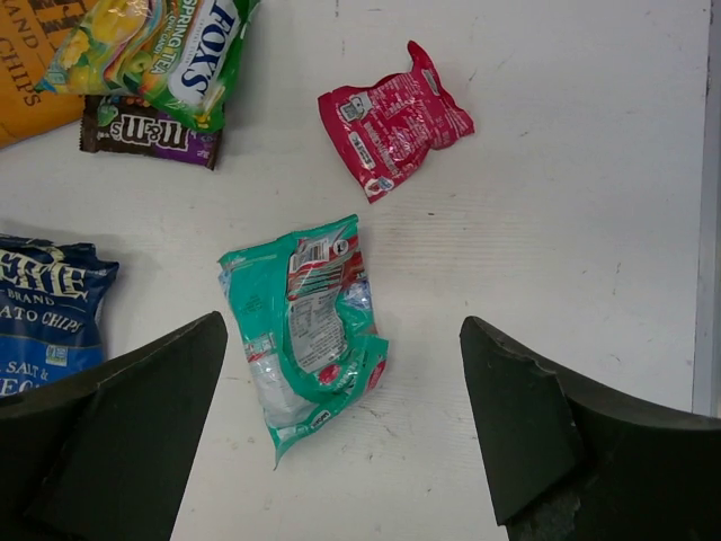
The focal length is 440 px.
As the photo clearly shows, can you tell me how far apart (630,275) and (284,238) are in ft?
0.840

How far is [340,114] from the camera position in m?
0.339

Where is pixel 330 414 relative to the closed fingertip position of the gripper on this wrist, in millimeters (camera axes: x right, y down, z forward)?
(-16, 85, 177)

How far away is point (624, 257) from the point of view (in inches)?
12.52

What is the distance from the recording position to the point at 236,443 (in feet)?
1.203

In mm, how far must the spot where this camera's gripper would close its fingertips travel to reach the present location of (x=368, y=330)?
195

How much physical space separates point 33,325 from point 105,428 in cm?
37.8

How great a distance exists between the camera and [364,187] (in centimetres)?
34.6

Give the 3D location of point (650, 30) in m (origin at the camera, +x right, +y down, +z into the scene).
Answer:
(0.212, -0.180, 0.319)

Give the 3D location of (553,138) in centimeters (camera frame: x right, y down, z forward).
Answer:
(14.5, -10.4, 32.9)

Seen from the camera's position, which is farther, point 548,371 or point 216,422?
point 216,422

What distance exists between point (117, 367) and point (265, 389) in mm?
246

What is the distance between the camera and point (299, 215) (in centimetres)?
36.1

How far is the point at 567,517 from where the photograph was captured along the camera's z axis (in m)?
0.077

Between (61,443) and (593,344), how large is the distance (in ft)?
1.093

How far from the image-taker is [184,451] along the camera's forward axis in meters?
0.116

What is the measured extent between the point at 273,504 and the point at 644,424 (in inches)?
14.17

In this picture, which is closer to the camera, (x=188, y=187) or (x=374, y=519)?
(x=374, y=519)

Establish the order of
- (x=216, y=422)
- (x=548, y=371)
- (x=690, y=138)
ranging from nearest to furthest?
(x=548, y=371), (x=690, y=138), (x=216, y=422)

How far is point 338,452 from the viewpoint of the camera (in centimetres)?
35.2

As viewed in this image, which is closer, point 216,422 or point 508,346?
point 508,346

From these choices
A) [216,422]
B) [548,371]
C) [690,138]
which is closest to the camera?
[548,371]

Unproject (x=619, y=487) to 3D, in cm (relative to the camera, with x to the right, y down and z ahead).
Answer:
(3.7, 3.0, 6.2)

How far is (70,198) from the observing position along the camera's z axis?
399 mm

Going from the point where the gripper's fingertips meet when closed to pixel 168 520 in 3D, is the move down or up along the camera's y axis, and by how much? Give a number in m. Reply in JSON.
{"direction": "down", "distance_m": 0.043}

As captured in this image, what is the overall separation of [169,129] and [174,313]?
155mm

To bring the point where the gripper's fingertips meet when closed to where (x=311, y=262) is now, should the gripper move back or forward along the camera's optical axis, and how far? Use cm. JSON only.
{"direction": "forward", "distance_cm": 15.8}
